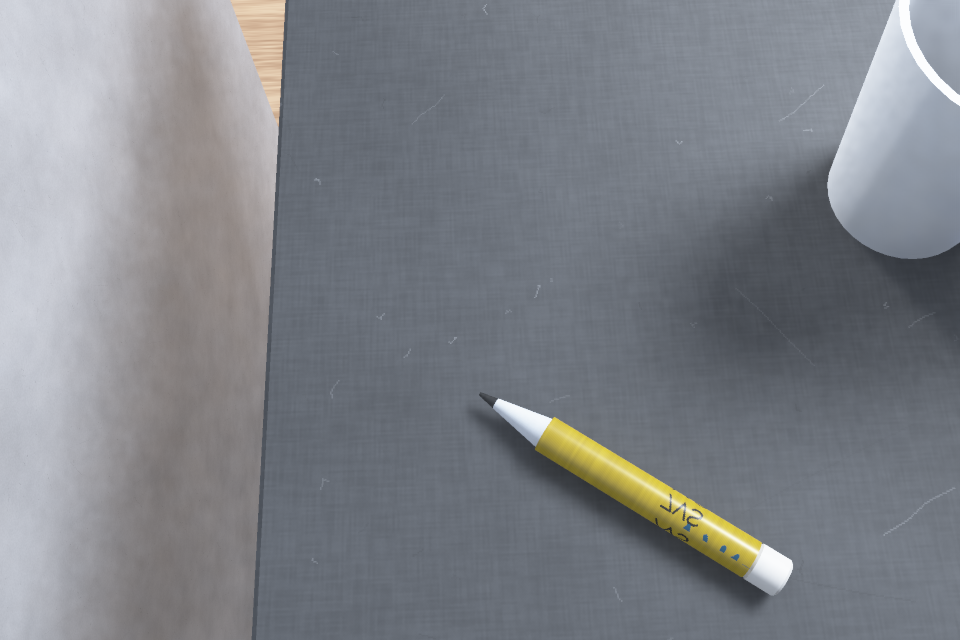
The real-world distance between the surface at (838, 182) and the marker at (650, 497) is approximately 14.4 centimeters.
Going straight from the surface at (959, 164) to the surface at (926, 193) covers 2.3 centimeters.
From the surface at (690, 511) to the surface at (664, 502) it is 0.9 centimeters.
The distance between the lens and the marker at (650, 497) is 31.3 centimeters.
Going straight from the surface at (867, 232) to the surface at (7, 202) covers 38.2 centimeters.
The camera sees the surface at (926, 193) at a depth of 31.0 centimeters.
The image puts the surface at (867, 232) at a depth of 35.4 centimeters.
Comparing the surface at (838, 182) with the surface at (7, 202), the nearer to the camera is the surface at (838, 182).
